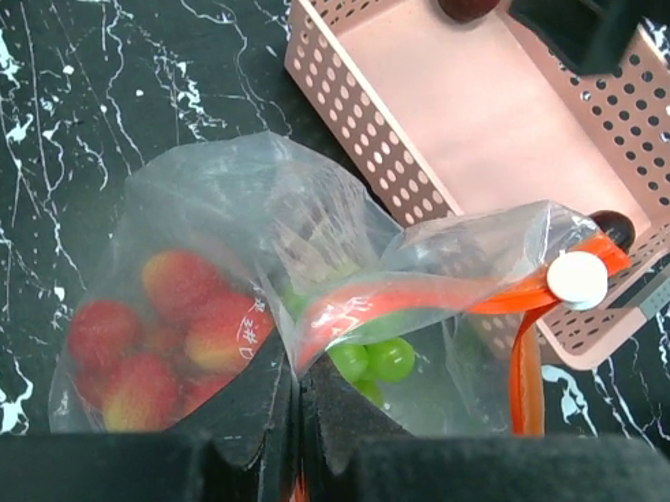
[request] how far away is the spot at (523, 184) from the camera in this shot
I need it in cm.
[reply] about 42.7 centimeters
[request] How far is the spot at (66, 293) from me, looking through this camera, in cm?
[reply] about 31.9 centimeters
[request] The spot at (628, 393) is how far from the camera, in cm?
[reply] about 41.1 centimeters
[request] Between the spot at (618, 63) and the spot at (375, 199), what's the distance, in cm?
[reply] about 19.4 centimeters
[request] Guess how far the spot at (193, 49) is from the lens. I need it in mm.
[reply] about 383 millimeters
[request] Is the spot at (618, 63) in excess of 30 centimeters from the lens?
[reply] no
